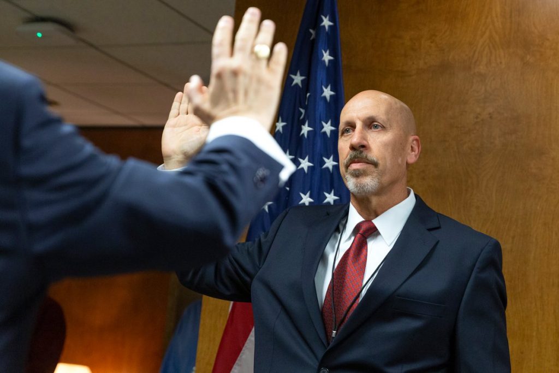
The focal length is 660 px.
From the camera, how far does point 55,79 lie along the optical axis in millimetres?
5238

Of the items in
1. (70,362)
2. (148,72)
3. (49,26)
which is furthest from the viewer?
(70,362)

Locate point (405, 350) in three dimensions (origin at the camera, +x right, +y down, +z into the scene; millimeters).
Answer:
(334, 432, 1745)

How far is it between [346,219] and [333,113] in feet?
1.91

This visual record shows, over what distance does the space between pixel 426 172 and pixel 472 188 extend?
0.67 ft

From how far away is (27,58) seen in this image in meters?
4.79

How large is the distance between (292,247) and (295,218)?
153 mm

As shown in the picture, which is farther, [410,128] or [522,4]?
[522,4]

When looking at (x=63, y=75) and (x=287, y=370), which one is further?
(x=63, y=75)

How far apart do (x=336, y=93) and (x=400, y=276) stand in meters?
1.00

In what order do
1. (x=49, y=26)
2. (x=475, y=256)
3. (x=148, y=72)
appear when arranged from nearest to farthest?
(x=475, y=256)
(x=49, y=26)
(x=148, y=72)

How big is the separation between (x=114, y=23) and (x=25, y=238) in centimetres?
358

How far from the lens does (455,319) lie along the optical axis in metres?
1.79

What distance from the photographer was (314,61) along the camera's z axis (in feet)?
8.77

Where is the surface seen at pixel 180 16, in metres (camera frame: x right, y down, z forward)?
(-0.58, -0.99, 3.86)

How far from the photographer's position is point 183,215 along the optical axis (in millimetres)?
721

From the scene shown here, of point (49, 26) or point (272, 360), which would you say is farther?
point (49, 26)

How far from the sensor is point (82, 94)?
5.59 metres

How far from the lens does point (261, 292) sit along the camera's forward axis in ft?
6.48

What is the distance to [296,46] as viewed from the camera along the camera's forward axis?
274 centimetres

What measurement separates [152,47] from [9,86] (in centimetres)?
381

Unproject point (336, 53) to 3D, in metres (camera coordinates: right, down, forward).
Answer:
(0.23, -0.53, 2.65)

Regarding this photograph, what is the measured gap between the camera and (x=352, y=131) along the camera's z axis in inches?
89.7
